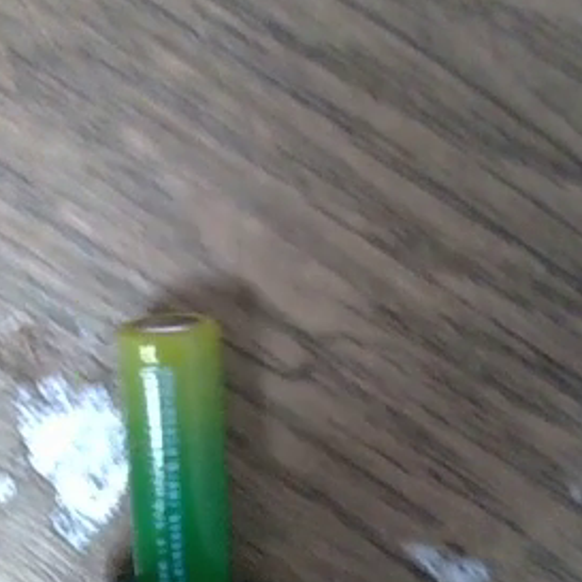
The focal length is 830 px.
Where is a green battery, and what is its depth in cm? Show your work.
Pixel: (169, 352)
Endpoints: (132, 515), (228, 511)
Size in the image = sqrt((228 - 132)^2 + (515 - 511)^2) = 96 px
True size ≈ 1.0 cm
Distance = focal length * true size / size in the image = 830 * 1.0 / 96 = 8.6 cm
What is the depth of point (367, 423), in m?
0.088
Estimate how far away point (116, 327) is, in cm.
9.0
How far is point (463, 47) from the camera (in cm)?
7.7
